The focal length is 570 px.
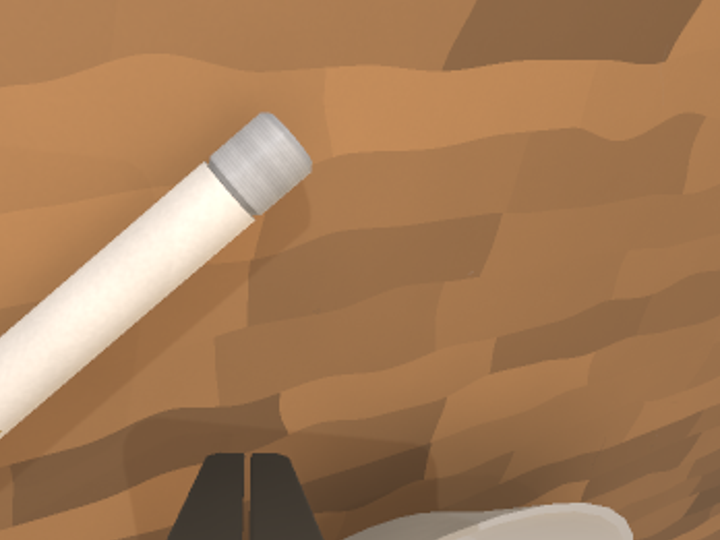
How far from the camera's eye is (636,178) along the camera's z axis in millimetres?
136

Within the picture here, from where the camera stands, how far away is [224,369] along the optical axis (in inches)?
4.14

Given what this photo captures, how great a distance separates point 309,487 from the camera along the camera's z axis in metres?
0.139

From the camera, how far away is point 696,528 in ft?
1.021

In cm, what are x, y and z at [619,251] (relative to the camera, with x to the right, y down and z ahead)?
(6.0, -0.5, 14.9)

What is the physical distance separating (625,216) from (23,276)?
0.127 m

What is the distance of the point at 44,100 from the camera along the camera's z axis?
64 mm

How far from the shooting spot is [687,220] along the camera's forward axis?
0.156 metres

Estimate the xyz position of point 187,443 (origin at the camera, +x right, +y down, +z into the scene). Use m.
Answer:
(-0.035, 0.034, 0.111)

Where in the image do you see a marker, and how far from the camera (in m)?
(23,369), 0.072 m

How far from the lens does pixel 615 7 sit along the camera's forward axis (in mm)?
105

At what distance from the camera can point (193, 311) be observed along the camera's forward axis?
0.309 ft
